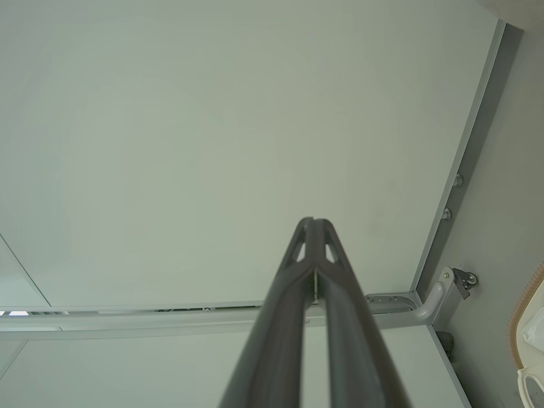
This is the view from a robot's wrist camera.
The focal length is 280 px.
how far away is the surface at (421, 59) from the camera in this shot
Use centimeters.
52.1cm
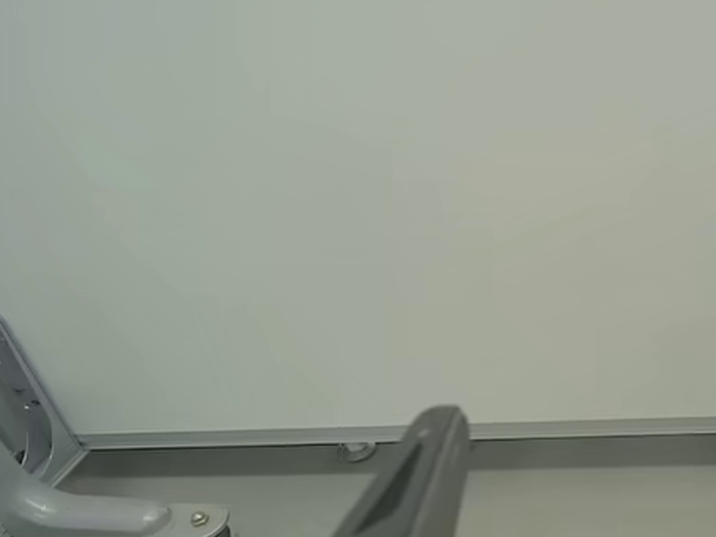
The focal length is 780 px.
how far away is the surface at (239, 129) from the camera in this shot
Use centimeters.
69.4cm
